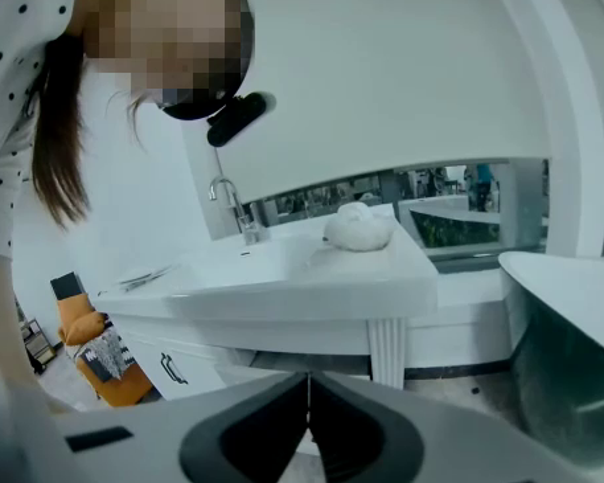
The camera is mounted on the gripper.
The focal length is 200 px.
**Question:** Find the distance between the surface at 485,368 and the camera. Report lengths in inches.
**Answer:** It's roughly 26.2 in from the lens.

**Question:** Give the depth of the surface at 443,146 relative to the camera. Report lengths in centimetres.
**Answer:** 66.2 cm or so.

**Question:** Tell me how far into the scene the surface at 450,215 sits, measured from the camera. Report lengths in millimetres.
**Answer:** 1258 mm from the camera.

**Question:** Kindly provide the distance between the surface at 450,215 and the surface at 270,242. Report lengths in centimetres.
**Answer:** Around 133.6 cm, point to point.

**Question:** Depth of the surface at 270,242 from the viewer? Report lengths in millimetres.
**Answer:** The camera is 704 mm from the surface at 270,242.

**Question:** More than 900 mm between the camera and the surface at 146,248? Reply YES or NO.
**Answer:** YES.

